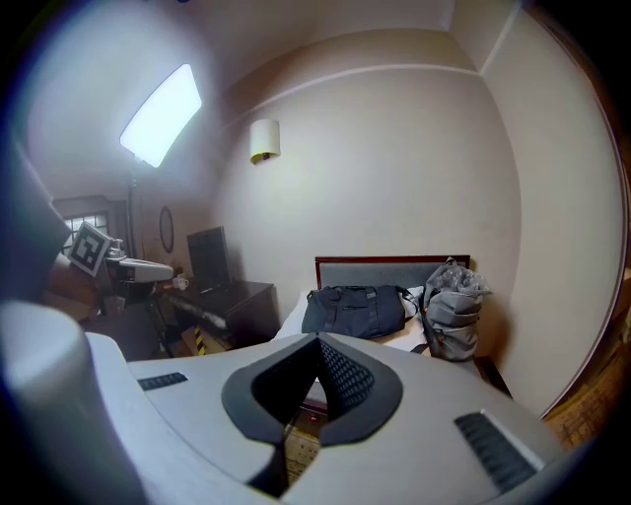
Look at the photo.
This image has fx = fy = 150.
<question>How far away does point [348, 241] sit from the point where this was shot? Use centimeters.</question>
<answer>It's about 85.0 cm away.</answer>
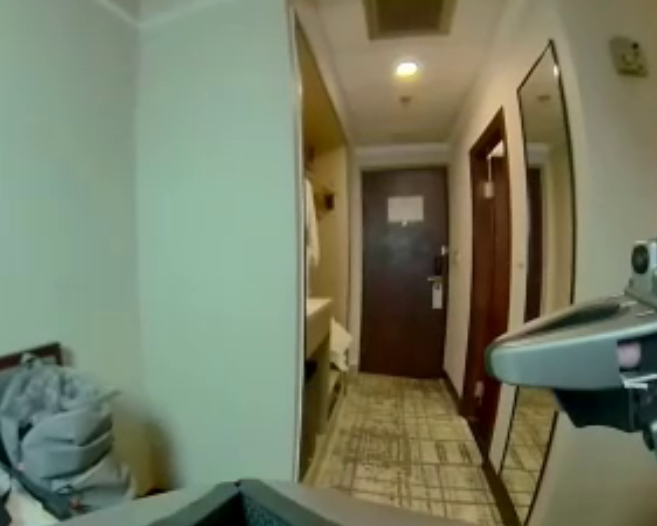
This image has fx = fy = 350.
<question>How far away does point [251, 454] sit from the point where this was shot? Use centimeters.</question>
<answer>It's about 121.6 cm away.</answer>
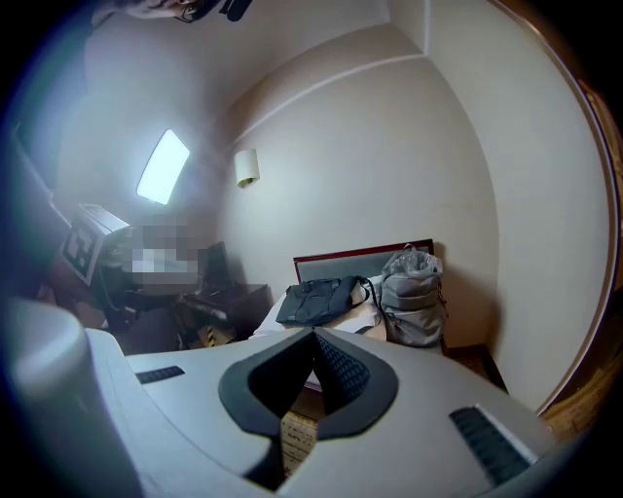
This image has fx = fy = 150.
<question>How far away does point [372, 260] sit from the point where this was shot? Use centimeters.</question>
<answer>It's about 81.5 cm away.</answer>
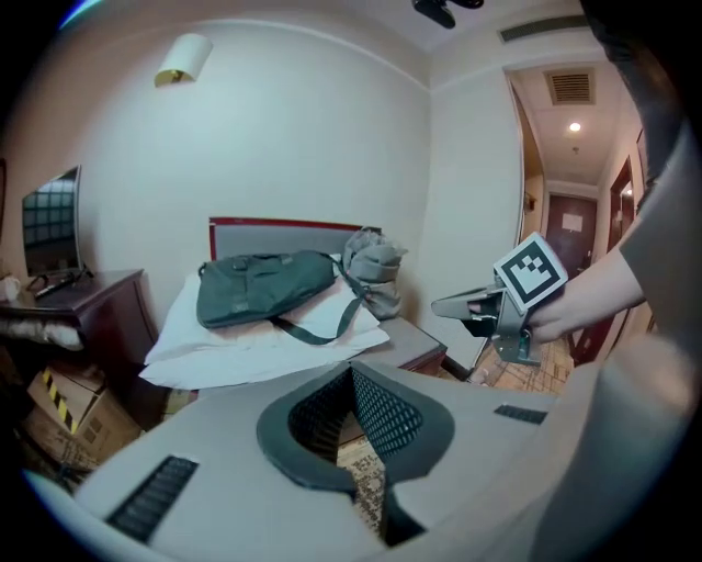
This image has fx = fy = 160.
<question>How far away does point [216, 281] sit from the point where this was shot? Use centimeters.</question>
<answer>It's about 46.9 cm away.</answer>
